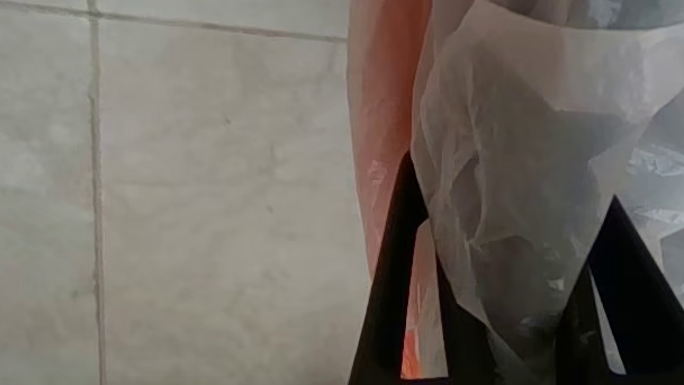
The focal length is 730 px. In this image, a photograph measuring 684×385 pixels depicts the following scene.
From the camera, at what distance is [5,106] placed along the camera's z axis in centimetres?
38.0

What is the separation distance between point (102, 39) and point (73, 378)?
0.248 meters

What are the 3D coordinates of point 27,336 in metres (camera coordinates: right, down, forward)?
(-0.192, 0.088, 0.475)

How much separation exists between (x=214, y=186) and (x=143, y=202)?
40 millimetres

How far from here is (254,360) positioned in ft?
1.725

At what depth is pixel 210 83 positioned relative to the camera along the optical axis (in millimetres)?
388

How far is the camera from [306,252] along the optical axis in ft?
1.548

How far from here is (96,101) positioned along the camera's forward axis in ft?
1.262

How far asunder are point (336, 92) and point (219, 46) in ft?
0.218

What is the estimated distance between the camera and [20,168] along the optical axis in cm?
40.2

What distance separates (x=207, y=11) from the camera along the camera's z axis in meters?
0.364

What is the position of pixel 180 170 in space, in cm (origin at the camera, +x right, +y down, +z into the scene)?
(-8.8, -1.2, 41.8)

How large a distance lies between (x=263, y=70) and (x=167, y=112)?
2.16 inches

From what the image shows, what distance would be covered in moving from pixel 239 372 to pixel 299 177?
17.4 centimetres

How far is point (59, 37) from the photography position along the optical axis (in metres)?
0.362

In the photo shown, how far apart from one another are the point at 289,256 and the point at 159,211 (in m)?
0.085

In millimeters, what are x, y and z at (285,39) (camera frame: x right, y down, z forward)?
(-29, -78, 379)

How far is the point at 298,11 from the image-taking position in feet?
1.217
